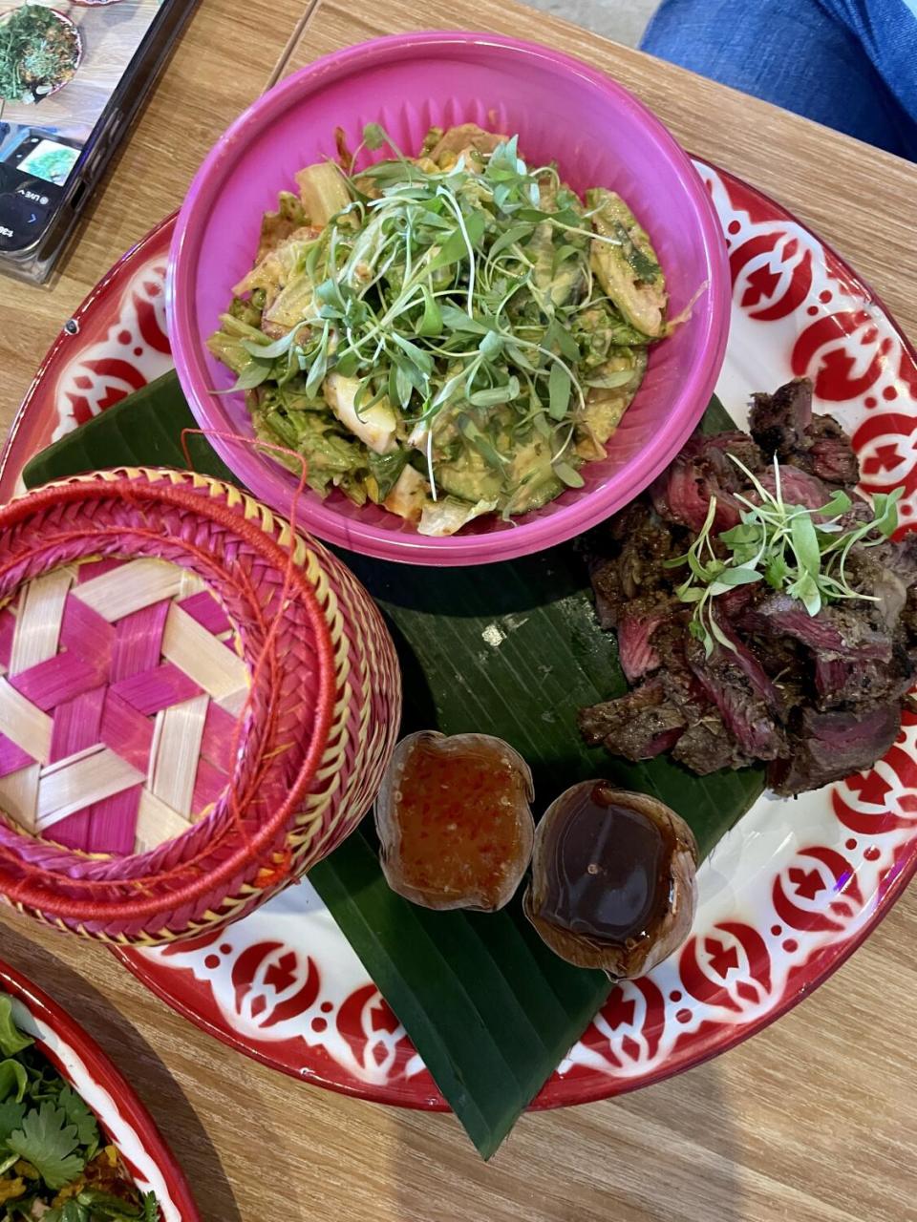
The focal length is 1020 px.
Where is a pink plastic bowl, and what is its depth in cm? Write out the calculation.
Position in the image: (545, 131)
Edges: (193, 184), (726, 326)
Size in the image = sqrt((726 - 193)^2 + (326 - 184)^2) = 552 px
Real size: about 18.3 cm
Depth = focal length * real size / size in the image = 1020 * 18.3 / 552 = 33.8 cm
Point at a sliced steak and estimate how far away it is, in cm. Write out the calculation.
Position in the image: (821, 627)
Edges: (742, 612), (890, 640)
Size in the image = sqrt((890 - 742)^2 + (640 - 612)^2) = 151 px
Real size: about 4.9 cm
Depth = focal length * real size / size in the image = 1020 * 4.9 / 151 = 33.1 cm
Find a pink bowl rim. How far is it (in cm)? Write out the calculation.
Position in the image: (396, 539)
Edges: (186, 197), (685, 436)
Size in the image = sqrt((685 - 186)^2 + (436 - 197)^2) = 553 px
Real size: about 17.7 cm
Depth = focal length * real size / size in the image = 1020 * 17.7 / 553 = 32.6 cm
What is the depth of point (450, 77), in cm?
34.8
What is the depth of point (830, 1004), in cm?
38.2
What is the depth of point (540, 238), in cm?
32.8
